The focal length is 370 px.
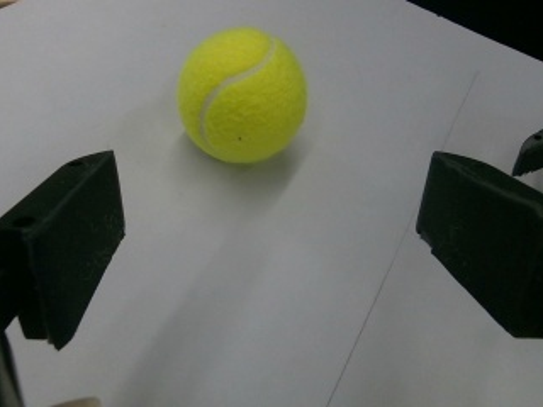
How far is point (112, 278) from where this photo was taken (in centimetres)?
15.8

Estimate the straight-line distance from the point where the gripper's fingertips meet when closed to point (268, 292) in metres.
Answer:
0.08

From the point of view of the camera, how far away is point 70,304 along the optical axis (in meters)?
0.07

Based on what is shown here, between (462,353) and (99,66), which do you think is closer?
(462,353)

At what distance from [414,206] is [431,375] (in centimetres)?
9.3

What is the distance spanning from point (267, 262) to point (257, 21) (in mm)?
210

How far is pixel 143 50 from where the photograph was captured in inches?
9.73

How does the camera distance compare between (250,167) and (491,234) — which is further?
(250,167)

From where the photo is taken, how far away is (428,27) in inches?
13.59

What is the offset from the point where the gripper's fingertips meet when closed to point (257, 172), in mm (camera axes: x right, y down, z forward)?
(-6, -13, 101)

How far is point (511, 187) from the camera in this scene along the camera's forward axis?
0.08 m

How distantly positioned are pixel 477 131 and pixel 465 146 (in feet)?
0.08

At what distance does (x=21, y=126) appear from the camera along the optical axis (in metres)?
0.19

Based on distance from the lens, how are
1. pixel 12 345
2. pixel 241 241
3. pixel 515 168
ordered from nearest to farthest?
pixel 12 345 → pixel 241 241 → pixel 515 168

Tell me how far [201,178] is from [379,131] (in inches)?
4.99

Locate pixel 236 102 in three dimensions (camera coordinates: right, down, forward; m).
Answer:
(-0.016, -0.044, 0.161)

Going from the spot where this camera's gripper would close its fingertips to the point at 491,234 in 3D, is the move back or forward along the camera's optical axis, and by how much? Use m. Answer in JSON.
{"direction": "back", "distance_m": 0.028}

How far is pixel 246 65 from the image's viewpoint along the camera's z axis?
161 millimetres

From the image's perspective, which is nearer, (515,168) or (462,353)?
(462,353)

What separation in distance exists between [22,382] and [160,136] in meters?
0.13

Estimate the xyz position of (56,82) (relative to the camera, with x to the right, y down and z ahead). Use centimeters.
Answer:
(-13.1, -7.4, 21.5)

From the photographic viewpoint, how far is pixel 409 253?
202mm

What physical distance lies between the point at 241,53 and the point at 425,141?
150 millimetres

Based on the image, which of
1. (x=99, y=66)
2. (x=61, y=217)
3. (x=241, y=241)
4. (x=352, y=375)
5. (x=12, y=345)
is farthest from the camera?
(x=99, y=66)

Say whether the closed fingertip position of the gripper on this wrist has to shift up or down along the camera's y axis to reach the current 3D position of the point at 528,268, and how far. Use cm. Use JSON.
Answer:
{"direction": "down", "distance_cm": 1.7}

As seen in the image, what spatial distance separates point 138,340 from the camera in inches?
5.82

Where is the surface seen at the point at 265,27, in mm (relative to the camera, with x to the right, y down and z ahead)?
(-5, -139, 291)
